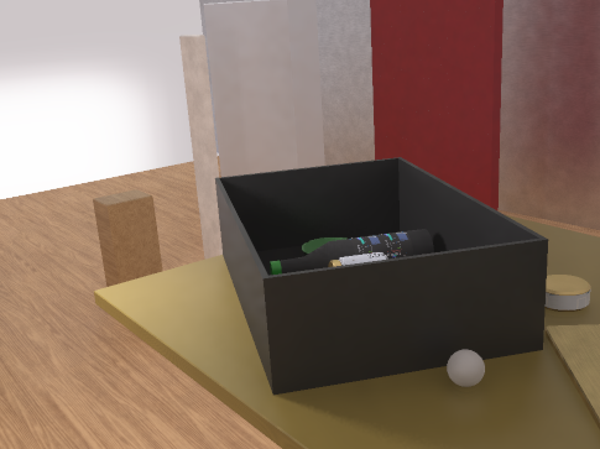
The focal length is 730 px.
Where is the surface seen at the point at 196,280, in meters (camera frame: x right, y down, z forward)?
(-0.203, 0.109, 1.420)

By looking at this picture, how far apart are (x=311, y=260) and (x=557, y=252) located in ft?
1.634

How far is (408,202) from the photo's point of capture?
1.528 meters

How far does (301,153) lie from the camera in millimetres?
2922

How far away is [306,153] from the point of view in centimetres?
293.7

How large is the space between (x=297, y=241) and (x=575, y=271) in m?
0.562

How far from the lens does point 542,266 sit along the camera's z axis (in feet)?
3.337

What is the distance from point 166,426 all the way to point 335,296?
1.392 meters

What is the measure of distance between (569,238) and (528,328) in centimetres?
53.9

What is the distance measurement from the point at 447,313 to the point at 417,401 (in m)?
0.133

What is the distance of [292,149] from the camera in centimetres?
293.0

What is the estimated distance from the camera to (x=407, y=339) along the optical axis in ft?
3.293

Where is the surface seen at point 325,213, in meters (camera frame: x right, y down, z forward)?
(0.055, -0.024, 1.560)

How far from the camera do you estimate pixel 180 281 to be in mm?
1419

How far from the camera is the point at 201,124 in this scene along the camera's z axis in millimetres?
2718

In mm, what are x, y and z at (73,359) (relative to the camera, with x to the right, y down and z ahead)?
(-825, 491, 2644)

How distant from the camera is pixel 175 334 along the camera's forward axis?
1188 mm
